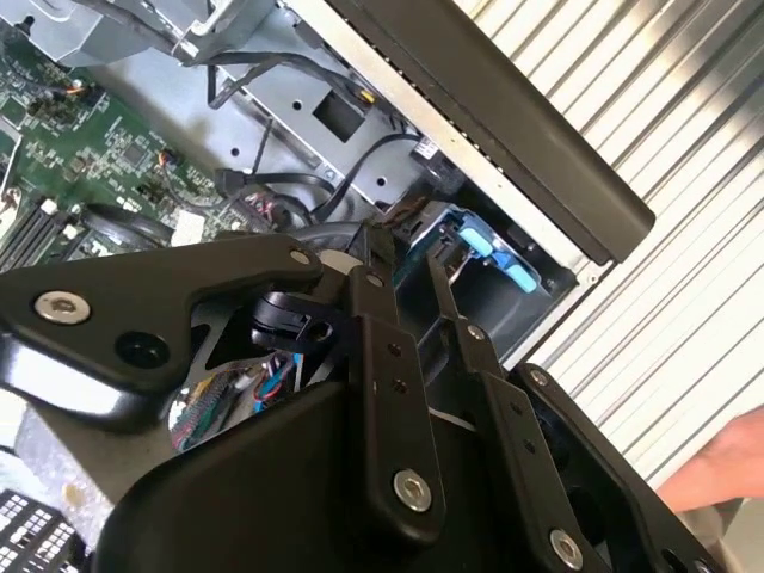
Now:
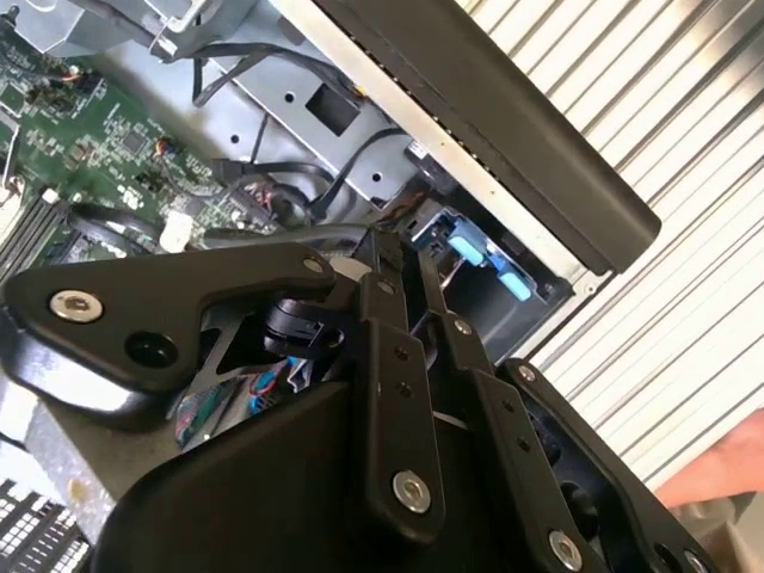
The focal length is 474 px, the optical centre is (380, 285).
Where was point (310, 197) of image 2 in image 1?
[310, 207]
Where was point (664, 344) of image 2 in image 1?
[651, 349]
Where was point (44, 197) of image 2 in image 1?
[43, 208]
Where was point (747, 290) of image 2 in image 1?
[726, 295]
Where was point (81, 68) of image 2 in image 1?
[84, 82]
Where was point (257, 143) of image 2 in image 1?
[259, 155]
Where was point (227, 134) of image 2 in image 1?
[228, 147]
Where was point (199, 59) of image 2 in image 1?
[213, 65]
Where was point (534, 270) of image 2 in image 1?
[538, 263]
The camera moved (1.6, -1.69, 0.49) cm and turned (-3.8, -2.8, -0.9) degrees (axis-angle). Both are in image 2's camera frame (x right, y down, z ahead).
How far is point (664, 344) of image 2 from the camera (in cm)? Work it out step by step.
Match in image 1: (651, 349)
Lens distortion: small
Corrected for the turn = (651, 349) rotated by (3.8, 2.8, 0.9) degrees = (680, 323)
Disparity in y = 323 - 344 = -21 px
Pixels from centre = 323 - 285 = 38 px
Depth = (focal length * move down - pixels from centre * move ahead) / disparity = (474 * (-1.69) - 38 * 0.49) / (-21) = (-801.06 - 18.62) / (-21) = -819.68 / (-21) = 39.0 cm
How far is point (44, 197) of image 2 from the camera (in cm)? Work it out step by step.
Match in image 1: (43, 208)
Lens distortion: small
Corrected for the turn = (43, 208) rotated by (3.8, 2.8, 0.9) degrees = (74, 173)
Disparity in x = 74 - 44 = 30 px
Pixels from centre = 74 - 380 = -306 px
Depth = (focal length * move right - pixels from centre * move ahead) / disparity = (474 * 1.6 - (-306) * 0.49) / 30 = (758.4 - (-149.94)) / 30 = 908.34 / 30 = 30.3 cm
